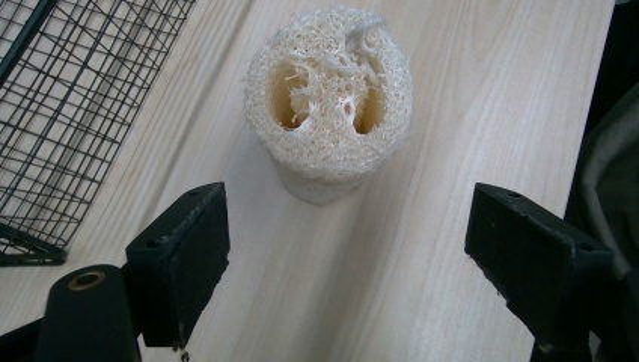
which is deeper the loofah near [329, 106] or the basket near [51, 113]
the basket
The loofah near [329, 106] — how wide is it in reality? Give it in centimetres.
5.7 cm
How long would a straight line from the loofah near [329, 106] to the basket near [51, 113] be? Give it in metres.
0.198 m
